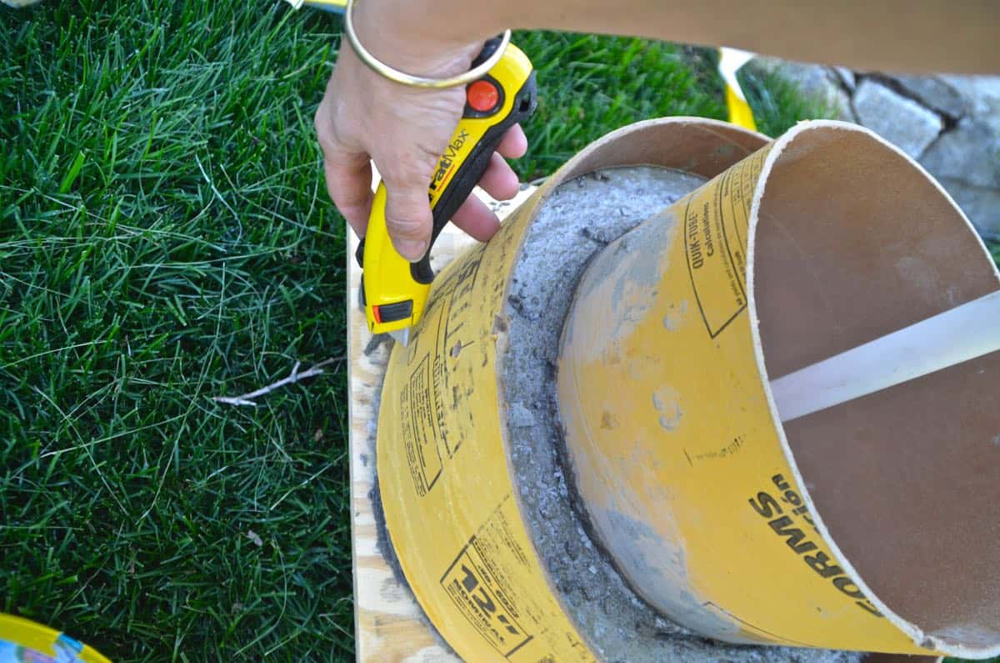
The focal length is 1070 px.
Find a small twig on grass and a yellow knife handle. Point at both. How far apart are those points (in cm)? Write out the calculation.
Small twig on grass: at (278, 384), depth ≈ 74.0 cm
Yellow knife handle: at (444, 189), depth ≈ 55.2 cm
Gap in the image plane ≈ 16.6 cm
Depth gap = 74.0 − 55.2 = 18.8 cm
Distance = √(gap in the image plane² + depth gap²) = √(16.6² + 18.8²) = 25.1 cm
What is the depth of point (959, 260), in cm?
52.0
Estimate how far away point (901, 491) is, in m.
0.540
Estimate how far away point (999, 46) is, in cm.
35.5
